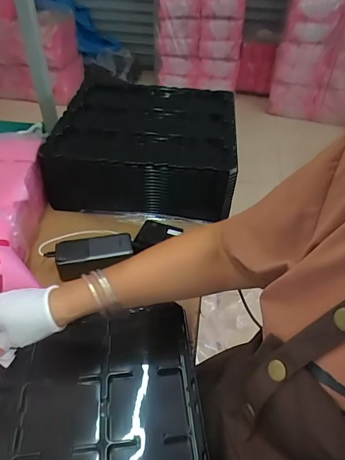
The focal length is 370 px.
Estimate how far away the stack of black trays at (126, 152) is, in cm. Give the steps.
Endpoints: (40, 147), (237, 161)
Actual span: about 46.3 cm
Span in the image = sqrt((237 - 40)^2 + (161 - 147)^2) = 197 px
Distance from the camera = focal length * actual span / span in the image = 370 * 46.3 / 197 = 87.0 cm
